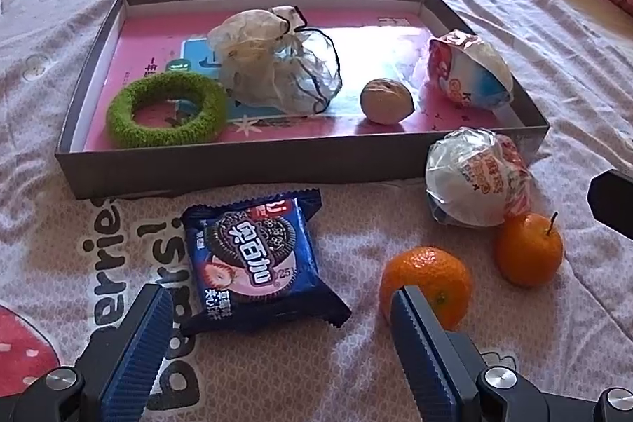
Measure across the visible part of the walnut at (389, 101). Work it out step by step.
Real size ~ 3.5 cm
Endpoints: (359, 101), (414, 101)
Apparent size = 414 - 359 = 55 px
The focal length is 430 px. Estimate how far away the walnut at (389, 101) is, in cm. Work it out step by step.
Depth = focal length * real size / apparent size = 430 * 3.5 / 55 = 27.4 cm
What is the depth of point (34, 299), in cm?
17.8
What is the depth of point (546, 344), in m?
0.177
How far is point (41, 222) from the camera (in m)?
0.215
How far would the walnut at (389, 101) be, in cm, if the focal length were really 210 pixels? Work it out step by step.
Depth = focal length * real size / apparent size = 210 * 3.5 / 55 = 13.4 cm
